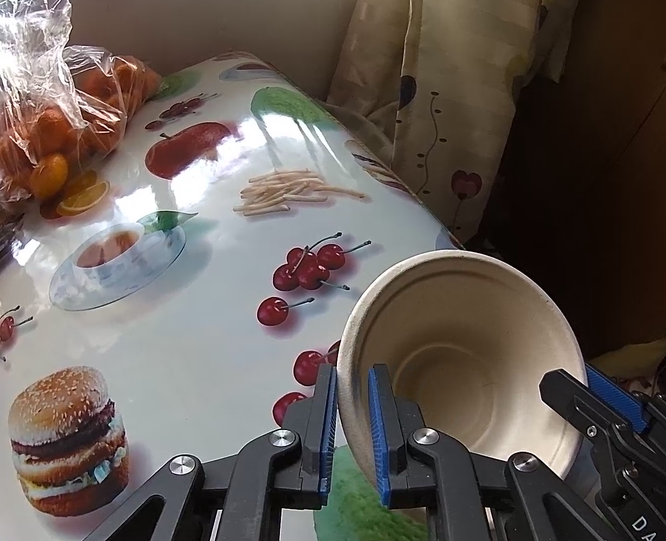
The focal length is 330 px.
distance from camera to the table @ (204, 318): 0.175 metres
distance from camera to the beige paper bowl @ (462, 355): 0.172 metres
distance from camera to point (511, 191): 0.742 metres
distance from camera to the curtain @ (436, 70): 0.314 metres
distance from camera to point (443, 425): 0.157 metres
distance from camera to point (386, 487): 0.064 metres
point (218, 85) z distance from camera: 0.324 metres
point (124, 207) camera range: 0.213 metres
